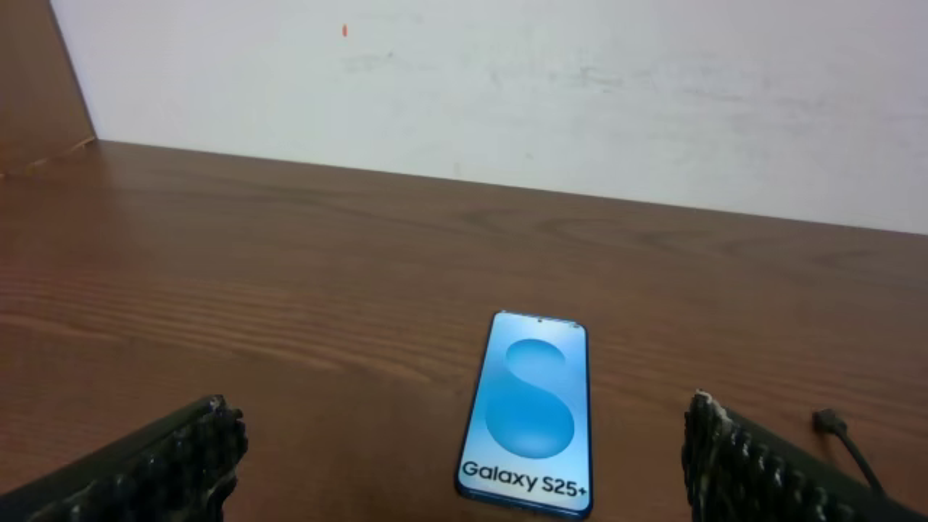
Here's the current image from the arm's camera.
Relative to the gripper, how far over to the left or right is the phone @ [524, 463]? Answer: right: 3.2 cm
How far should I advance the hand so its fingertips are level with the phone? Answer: 11.7 cm
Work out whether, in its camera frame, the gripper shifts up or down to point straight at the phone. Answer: down
